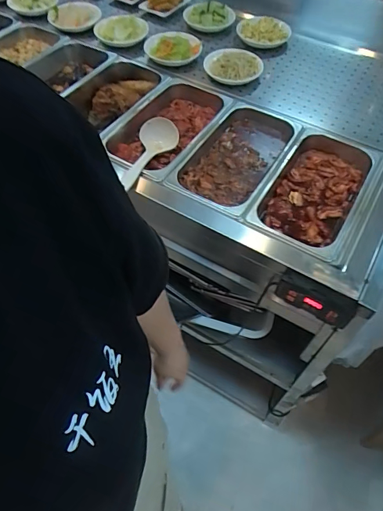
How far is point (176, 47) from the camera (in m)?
0.98
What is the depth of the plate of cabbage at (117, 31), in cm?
103.5
